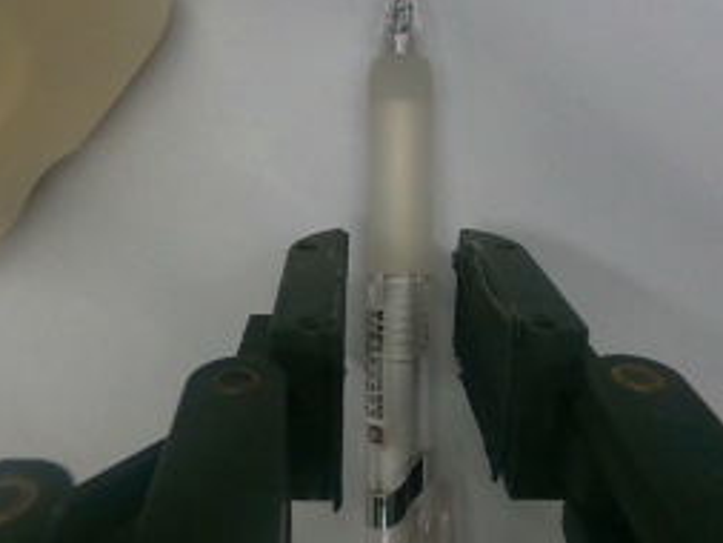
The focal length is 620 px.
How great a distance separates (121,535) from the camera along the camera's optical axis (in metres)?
0.058

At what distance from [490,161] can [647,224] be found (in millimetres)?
29

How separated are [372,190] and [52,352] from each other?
72 mm

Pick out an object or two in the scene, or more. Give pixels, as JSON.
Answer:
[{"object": "clear pen", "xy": [398, 147]}]

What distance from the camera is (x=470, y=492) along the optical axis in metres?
0.090

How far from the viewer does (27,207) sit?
0.118 meters

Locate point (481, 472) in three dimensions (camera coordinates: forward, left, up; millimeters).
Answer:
(90, -17, -29)

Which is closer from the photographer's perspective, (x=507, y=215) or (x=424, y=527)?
(x=424, y=527)

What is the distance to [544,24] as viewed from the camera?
11.0 centimetres

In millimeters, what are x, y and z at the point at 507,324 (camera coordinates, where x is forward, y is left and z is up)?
(76, -18, -6)

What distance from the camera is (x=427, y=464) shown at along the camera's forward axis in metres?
0.091

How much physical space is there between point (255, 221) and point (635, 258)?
0.068m

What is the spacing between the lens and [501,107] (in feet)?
0.362

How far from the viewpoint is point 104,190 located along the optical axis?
0.383ft

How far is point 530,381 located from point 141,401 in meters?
0.076

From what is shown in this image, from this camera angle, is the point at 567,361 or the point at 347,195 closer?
the point at 567,361

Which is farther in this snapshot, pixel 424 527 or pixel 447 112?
pixel 447 112

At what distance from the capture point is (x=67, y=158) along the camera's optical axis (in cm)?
11.8
